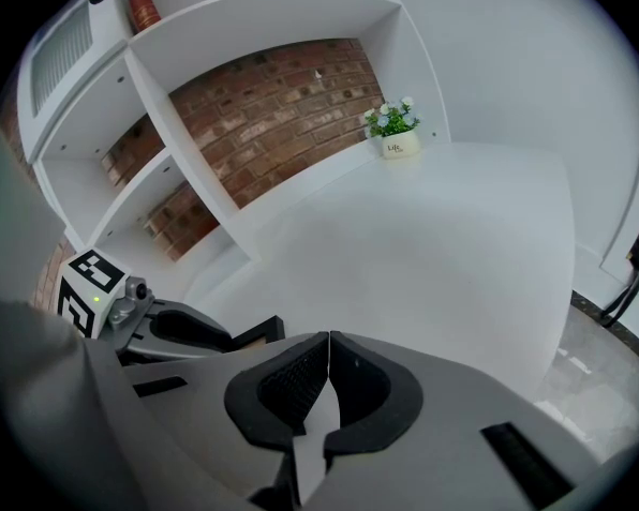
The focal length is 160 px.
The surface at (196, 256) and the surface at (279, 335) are 46.0 centimeters apart.
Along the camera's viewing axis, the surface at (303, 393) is 7.5 centimeters out.
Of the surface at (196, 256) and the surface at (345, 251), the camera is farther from the surface at (196, 256).
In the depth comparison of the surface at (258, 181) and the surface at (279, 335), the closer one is the surface at (279, 335).
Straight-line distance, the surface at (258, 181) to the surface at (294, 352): 56.0 centimeters.
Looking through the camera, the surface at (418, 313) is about 11.5 centimeters away.
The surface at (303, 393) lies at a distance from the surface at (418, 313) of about 10.4 centimeters.
